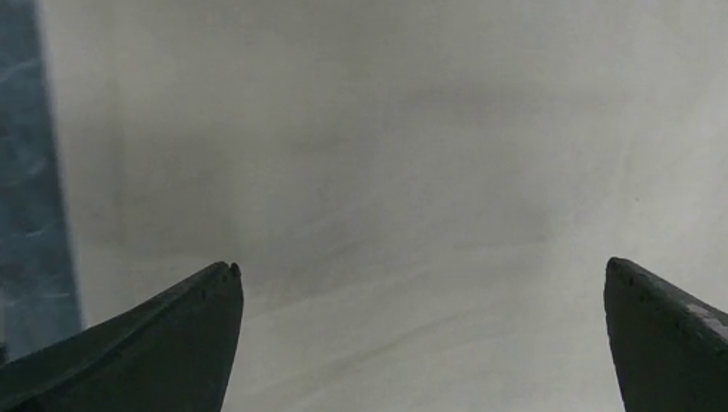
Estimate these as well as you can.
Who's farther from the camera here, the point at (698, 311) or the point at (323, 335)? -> the point at (323, 335)
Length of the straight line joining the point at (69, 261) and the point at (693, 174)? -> 18.1 cm
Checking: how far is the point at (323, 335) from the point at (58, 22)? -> 10.0 cm
